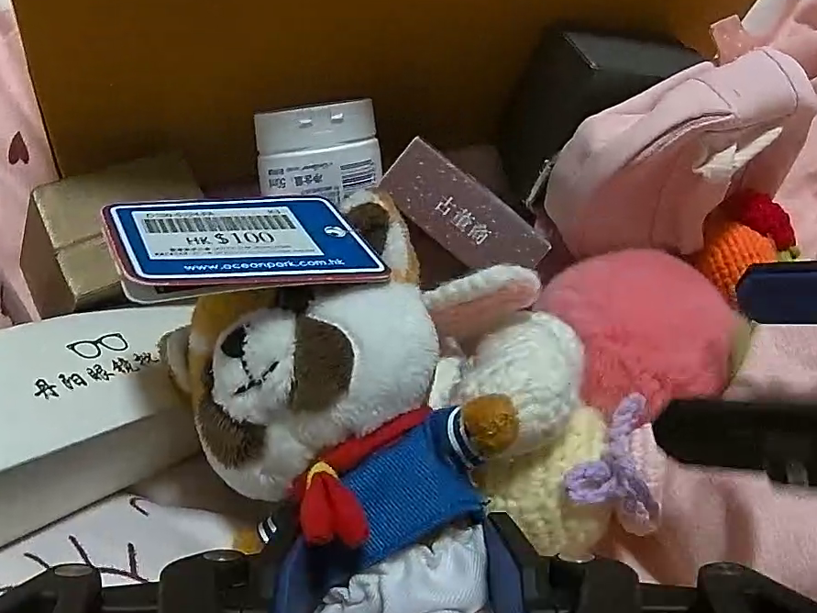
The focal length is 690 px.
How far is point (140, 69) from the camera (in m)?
0.192
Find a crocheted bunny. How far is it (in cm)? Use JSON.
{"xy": [538, 415], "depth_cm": 17.3}
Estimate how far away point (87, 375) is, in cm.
17.2
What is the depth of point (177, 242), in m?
0.140
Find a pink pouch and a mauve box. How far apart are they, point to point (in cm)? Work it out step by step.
Pink pouch: pixel (685, 149), depth ≈ 21.9 cm
Mauve box: pixel (465, 204), depth ≈ 21.8 cm
Gap across the image ≈ 8.3 cm
Depth gap = 21.9 - 21.8 = 0.1 cm
Straight-line distance = √(gap across the image² + depth gap²) = √(8.3² + 0.1²) = 8.3 cm
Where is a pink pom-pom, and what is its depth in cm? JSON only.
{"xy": [639, 332], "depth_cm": 21.3}
